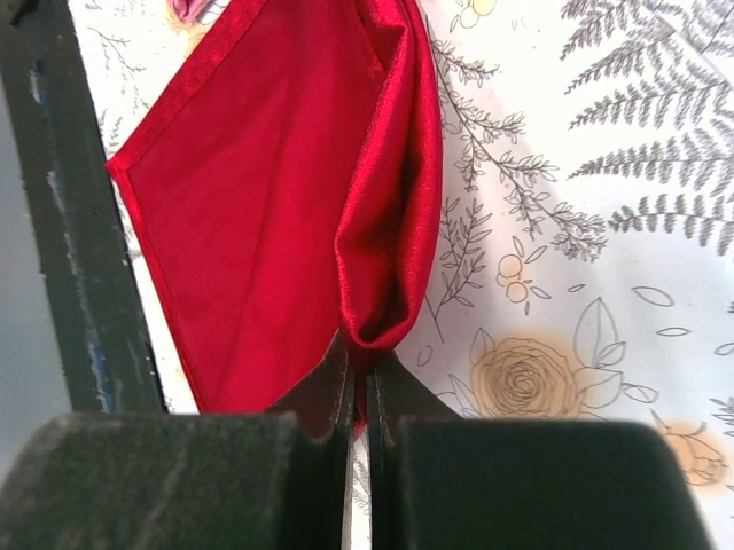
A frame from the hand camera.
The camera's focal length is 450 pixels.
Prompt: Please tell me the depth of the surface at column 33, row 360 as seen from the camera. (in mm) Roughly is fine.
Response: 405

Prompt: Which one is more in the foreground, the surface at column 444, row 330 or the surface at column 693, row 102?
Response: surface at column 693, row 102

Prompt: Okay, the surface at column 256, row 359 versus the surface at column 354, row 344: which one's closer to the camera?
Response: surface at column 354, row 344

